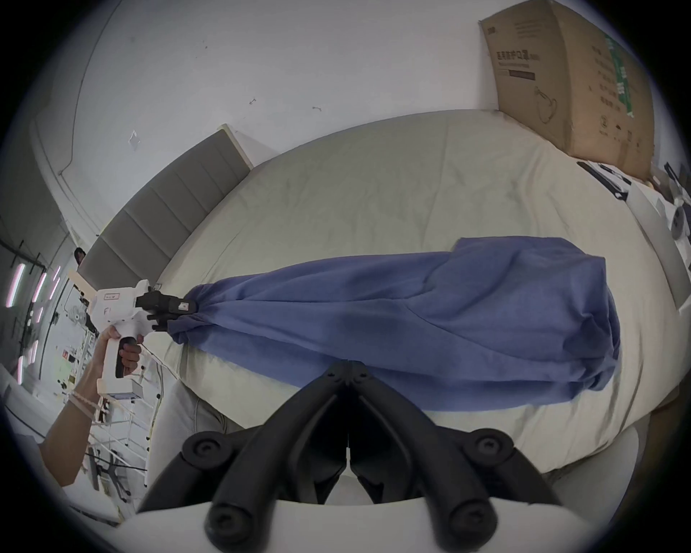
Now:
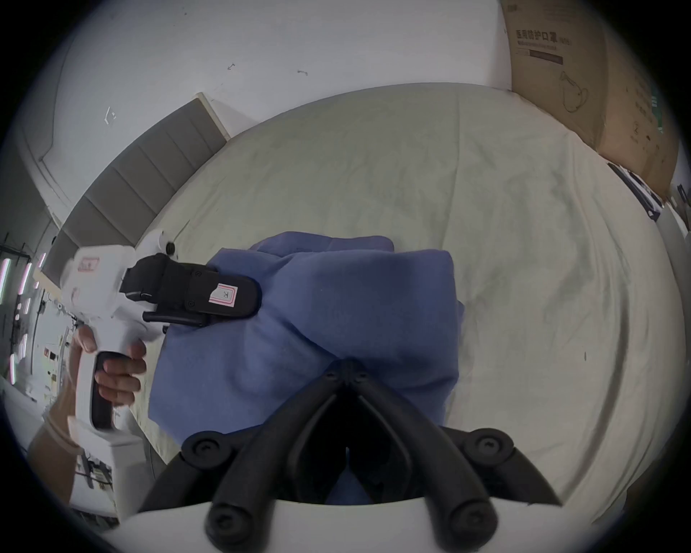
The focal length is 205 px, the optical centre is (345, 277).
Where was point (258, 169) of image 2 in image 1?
[295, 195]
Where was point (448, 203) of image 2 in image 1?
[430, 212]
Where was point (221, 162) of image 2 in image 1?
[253, 189]
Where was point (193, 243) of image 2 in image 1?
[248, 249]
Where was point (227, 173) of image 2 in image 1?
[265, 198]
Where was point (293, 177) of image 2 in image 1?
[327, 202]
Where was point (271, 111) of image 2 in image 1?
[290, 143]
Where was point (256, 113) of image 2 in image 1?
[277, 144]
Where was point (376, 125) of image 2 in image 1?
[383, 160]
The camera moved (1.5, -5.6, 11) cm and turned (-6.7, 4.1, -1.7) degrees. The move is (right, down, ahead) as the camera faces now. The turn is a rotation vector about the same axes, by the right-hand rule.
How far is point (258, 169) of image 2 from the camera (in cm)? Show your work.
Same point in image 1: (295, 195)
Lens distortion: too large to triangulate
Depth by eye: about 34.4 cm
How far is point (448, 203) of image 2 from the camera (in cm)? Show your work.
Same point in image 1: (430, 212)
Lens distortion: too large to triangulate
Depth by eye: about 16.4 cm
